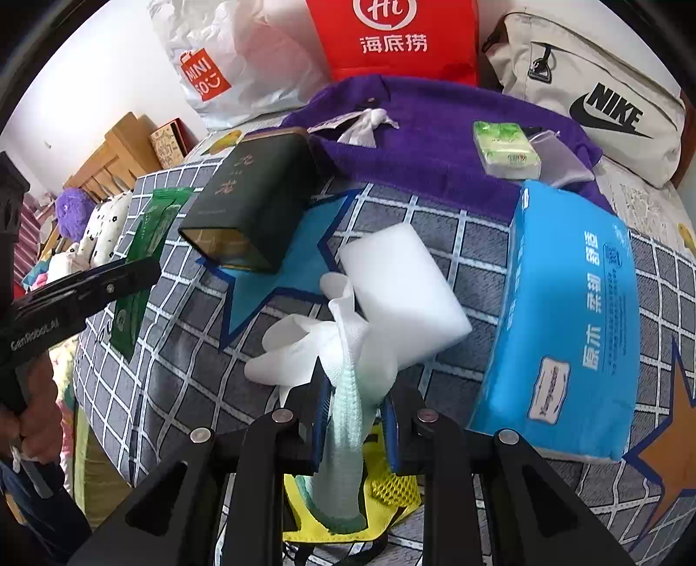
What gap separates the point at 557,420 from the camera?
77mm

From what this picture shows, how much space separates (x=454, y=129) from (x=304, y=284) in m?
0.243

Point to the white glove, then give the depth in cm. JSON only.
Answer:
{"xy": [335, 348], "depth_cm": 10.2}

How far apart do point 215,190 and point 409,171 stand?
157mm

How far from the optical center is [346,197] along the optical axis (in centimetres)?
22.8

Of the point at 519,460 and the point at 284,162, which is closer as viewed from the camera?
the point at 519,460

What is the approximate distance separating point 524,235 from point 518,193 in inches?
2.33

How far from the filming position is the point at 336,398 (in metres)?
0.091

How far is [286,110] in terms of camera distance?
1.188 feet

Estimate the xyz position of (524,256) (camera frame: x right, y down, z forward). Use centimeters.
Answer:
(8.8, -2.1, 11.7)

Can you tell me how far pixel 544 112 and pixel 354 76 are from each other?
27.5 cm

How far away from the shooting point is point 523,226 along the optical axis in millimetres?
127

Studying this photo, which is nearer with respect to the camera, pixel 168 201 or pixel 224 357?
pixel 168 201

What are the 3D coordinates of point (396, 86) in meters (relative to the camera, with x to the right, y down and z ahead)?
(0.062, -0.299, 0.292)

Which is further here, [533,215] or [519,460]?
[533,215]

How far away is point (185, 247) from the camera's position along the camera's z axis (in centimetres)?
25.2

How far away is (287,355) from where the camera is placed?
141mm

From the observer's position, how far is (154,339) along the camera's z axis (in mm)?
201
